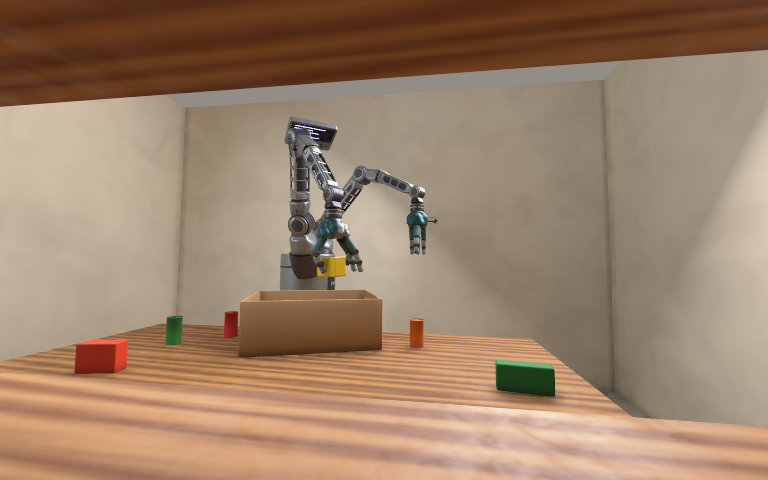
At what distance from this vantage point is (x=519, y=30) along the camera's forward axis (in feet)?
1.01

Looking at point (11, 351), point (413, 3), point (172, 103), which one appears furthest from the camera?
point (172, 103)

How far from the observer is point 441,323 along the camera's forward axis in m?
2.97

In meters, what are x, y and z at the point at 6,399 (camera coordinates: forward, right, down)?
(0.359, -0.423, 0.179)

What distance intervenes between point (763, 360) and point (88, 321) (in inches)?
166.08

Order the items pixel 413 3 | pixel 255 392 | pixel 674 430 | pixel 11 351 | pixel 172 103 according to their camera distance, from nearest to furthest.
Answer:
pixel 413 3 → pixel 674 430 → pixel 255 392 → pixel 11 351 → pixel 172 103

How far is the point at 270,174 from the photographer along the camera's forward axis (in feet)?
10.85

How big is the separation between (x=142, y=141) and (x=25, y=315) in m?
1.66

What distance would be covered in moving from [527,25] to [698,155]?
2.35m

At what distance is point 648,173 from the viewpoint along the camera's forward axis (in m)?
2.31

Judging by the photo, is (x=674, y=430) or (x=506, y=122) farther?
(x=506, y=122)

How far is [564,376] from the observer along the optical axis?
1.08m

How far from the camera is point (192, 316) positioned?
3.33m

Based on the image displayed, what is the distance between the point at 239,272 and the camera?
10.790ft

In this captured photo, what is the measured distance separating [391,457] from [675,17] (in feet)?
1.50

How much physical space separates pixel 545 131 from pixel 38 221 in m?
4.01

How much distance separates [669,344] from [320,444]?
2.71 m

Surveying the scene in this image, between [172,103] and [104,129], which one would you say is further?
[172,103]

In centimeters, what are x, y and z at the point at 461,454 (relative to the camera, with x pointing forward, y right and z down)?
(26.4, 6.4, 17.7)

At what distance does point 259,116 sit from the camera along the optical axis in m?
3.37

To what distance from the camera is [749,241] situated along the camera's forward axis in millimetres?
1580

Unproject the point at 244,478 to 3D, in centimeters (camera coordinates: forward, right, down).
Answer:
(23.3, -10.1, 17.3)

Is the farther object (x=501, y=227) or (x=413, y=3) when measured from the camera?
(x=501, y=227)
